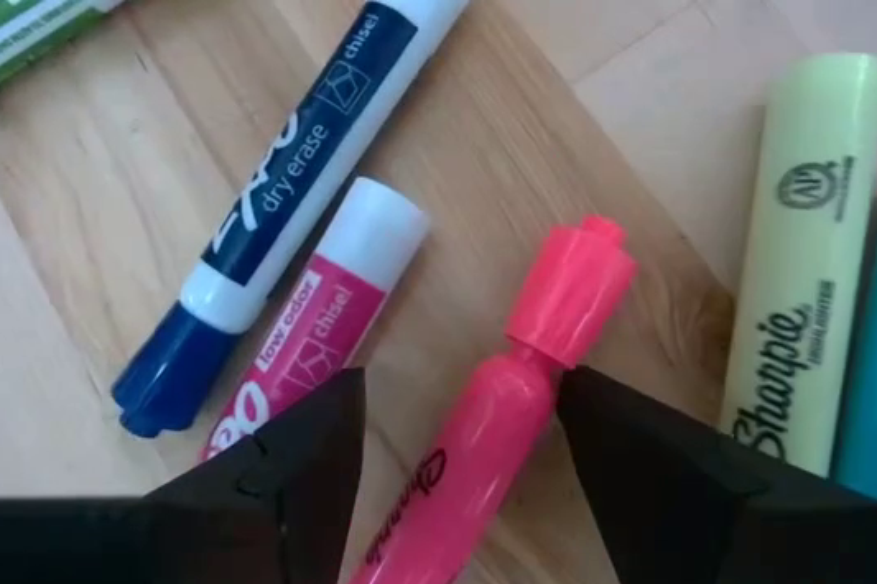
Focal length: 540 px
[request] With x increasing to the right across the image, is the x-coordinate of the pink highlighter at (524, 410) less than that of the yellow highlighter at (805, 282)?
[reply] Yes
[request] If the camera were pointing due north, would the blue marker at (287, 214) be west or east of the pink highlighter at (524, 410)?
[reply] West
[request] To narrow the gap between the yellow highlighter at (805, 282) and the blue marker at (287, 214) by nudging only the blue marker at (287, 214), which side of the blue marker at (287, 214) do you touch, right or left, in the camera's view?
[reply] Left
